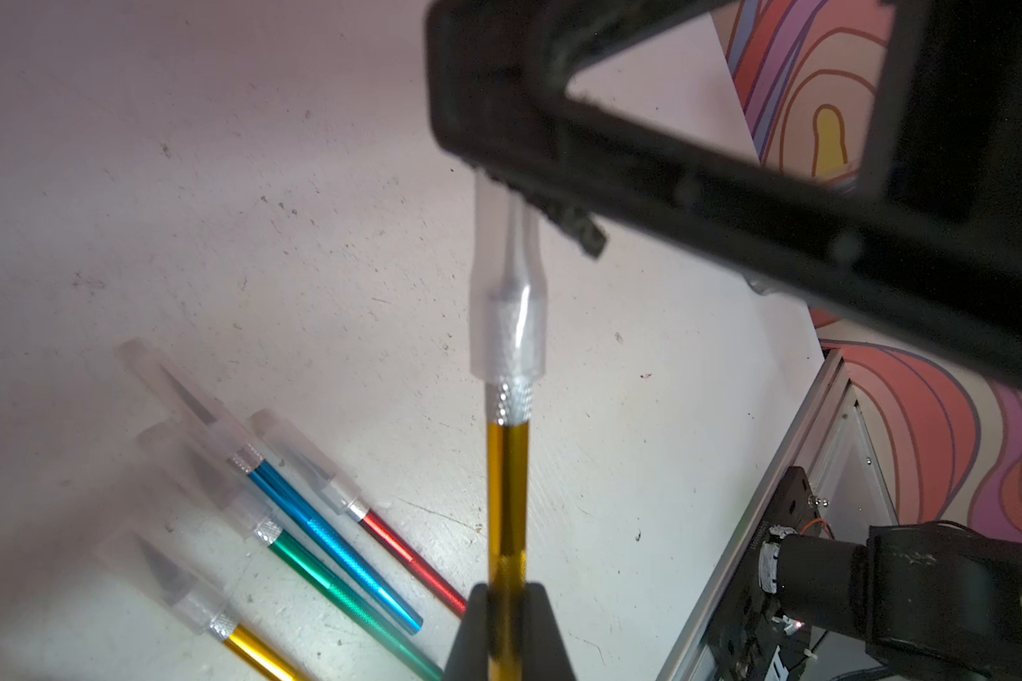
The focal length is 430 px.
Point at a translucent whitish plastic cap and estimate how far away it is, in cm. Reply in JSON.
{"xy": [325, 477], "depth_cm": 16.1}
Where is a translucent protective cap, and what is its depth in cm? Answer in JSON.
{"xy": [193, 405], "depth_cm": 14.6}
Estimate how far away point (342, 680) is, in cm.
16.6
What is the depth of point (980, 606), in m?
0.237
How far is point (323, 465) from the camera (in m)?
0.162
